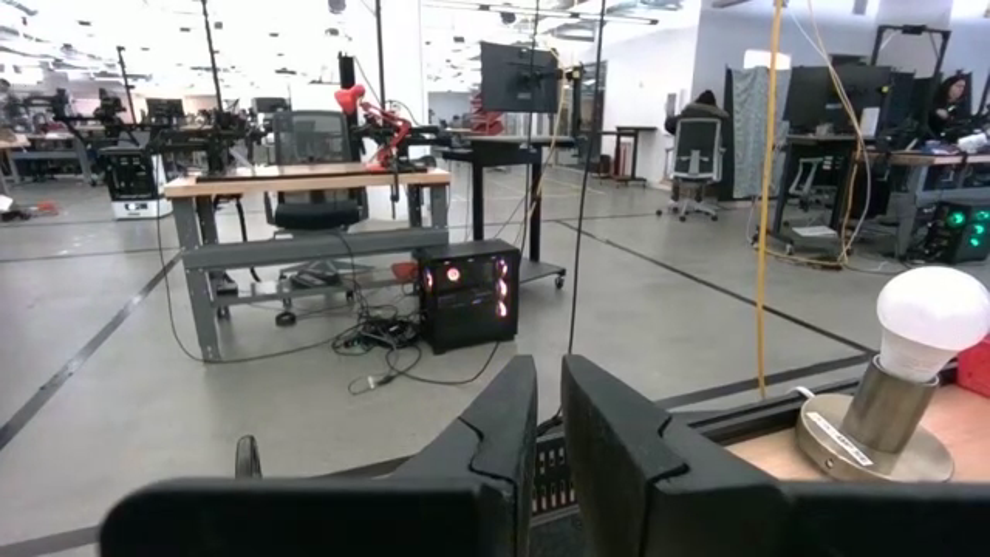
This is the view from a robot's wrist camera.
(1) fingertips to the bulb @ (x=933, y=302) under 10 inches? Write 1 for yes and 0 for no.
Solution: 0
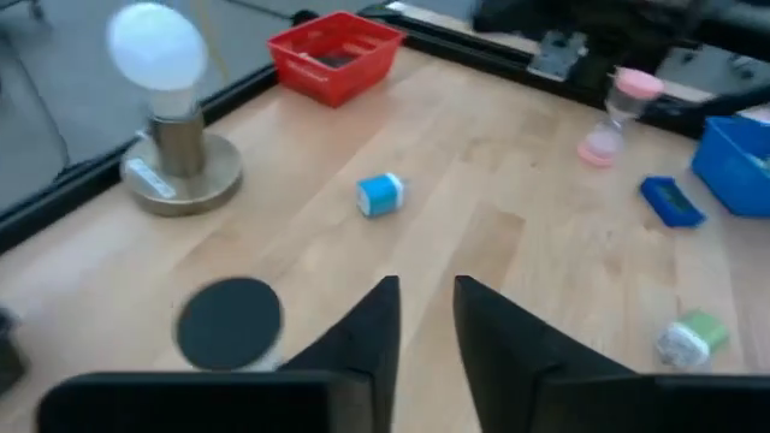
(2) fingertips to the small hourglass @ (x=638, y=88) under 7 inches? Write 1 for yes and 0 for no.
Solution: 0
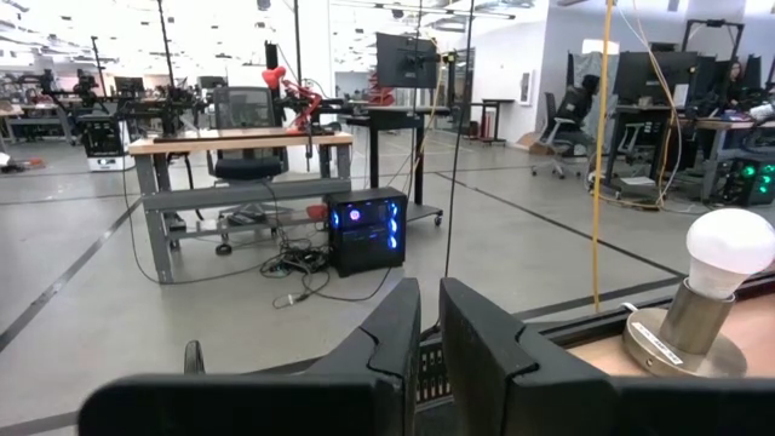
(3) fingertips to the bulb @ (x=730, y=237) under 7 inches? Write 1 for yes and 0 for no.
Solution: 0
